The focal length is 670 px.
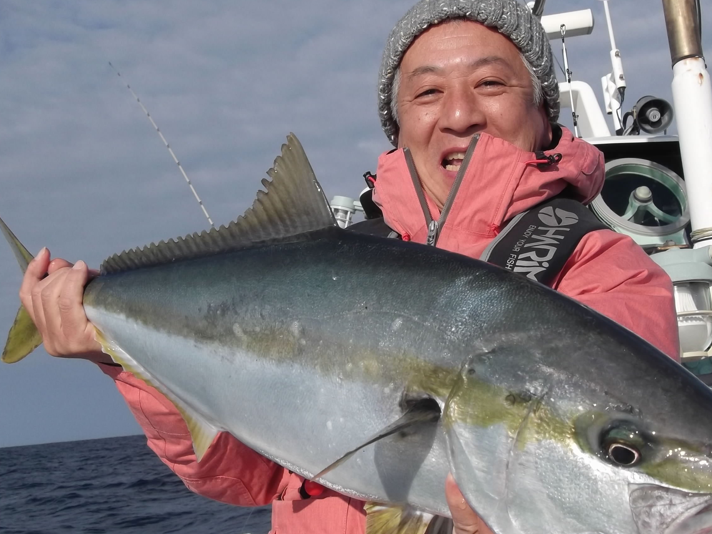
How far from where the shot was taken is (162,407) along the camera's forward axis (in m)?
2.24

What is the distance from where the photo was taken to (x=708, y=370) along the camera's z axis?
145 inches

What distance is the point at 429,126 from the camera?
239 cm

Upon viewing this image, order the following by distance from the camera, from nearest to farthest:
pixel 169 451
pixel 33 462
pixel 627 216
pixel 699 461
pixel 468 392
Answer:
pixel 699 461 → pixel 468 392 → pixel 169 451 → pixel 627 216 → pixel 33 462

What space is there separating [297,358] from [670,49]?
10.4 feet

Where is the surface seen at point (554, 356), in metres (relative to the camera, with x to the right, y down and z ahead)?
(0.42, 0.19, 1.41)

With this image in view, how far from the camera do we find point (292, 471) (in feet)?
6.34

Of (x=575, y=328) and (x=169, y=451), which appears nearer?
(x=575, y=328)

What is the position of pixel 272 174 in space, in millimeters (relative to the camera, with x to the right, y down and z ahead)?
(-252, -279, 2059)

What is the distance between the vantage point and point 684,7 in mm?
3710

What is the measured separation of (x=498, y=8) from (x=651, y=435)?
1787 mm

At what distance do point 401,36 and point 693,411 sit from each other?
1853 mm

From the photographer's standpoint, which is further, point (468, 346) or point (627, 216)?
point (627, 216)

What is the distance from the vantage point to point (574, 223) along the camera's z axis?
6.59 ft

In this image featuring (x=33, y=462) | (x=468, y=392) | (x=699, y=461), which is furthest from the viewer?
(x=33, y=462)

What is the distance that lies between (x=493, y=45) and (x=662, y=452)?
1688 millimetres

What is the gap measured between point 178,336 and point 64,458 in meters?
65.4

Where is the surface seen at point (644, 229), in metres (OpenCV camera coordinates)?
(2.64, -0.35, 6.13)

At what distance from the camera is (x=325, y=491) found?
6.73 ft

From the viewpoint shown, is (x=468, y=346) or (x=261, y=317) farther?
(x=261, y=317)

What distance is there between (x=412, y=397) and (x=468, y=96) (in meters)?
1.22

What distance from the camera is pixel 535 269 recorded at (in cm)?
188

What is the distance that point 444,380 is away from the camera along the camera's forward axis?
1.52 m
